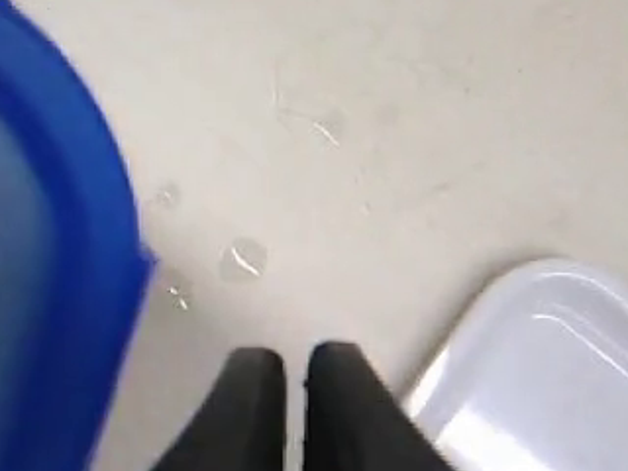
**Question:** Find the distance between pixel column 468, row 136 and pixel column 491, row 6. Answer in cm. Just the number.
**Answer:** 4.3

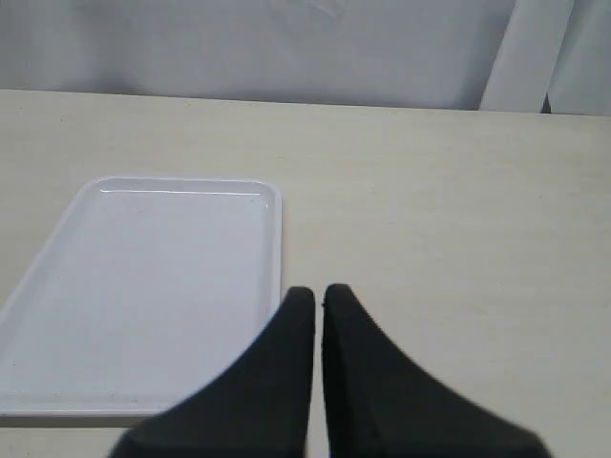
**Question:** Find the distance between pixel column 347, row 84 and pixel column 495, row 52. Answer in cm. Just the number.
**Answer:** 23.8

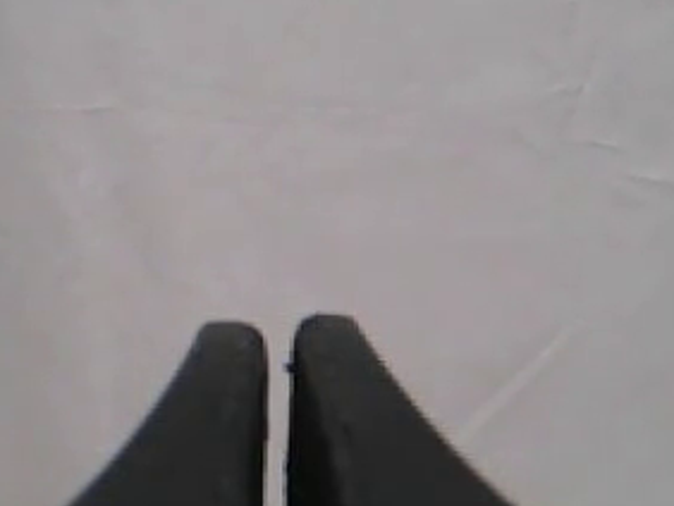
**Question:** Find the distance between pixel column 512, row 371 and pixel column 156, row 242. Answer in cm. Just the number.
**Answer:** 24.2

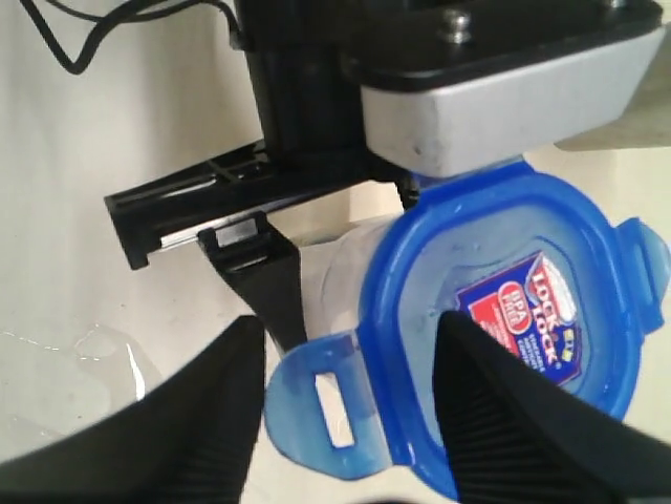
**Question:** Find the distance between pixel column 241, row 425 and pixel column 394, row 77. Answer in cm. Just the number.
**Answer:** 7.1

